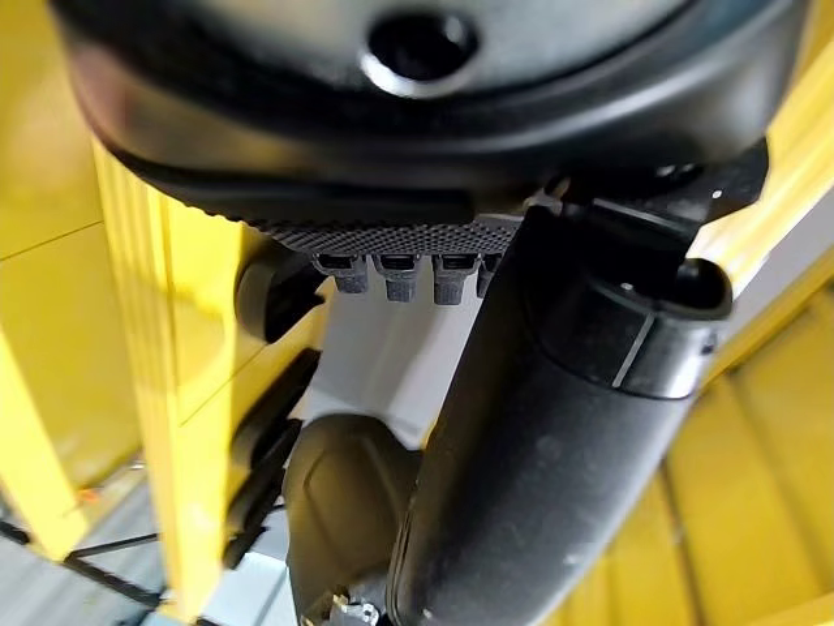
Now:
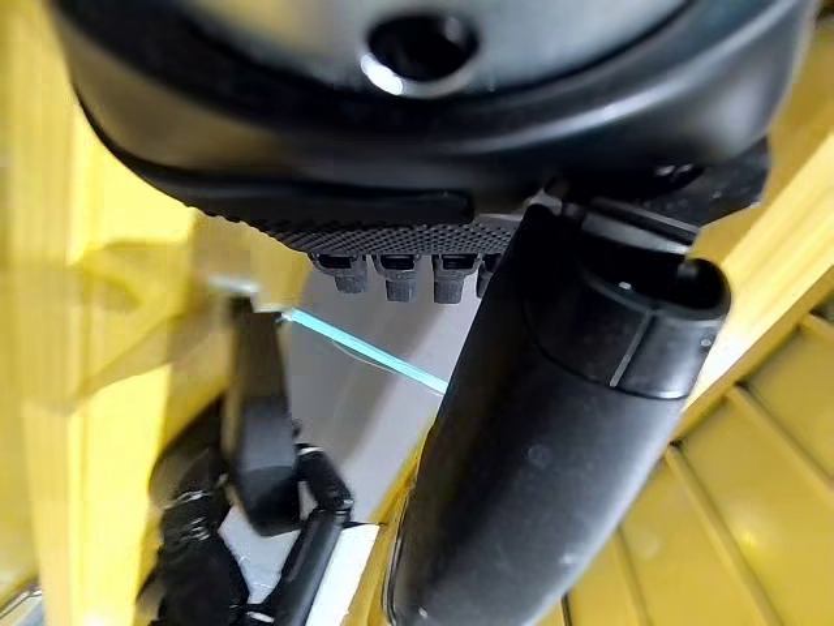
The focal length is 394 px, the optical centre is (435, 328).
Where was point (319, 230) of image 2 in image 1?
on the gripper
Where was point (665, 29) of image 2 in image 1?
on the gripper
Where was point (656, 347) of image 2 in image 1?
on the gripper
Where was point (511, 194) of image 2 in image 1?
on the gripper
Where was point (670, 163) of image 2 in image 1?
on the gripper
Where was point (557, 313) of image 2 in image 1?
on the gripper
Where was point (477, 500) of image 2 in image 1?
on the gripper
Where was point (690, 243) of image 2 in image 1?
on the gripper
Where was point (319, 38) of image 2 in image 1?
on the gripper
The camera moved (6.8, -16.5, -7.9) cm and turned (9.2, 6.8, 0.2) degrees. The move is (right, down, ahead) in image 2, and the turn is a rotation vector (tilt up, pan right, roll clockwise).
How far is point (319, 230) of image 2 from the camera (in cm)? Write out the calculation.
In image 1: it moves with the camera, so can't triangulate
Depth by eye: about 9.3 cm
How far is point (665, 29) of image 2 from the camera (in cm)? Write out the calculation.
In image 1: it moves with the camera, so can't triangulate
Depth by eye: about 4.4 cm
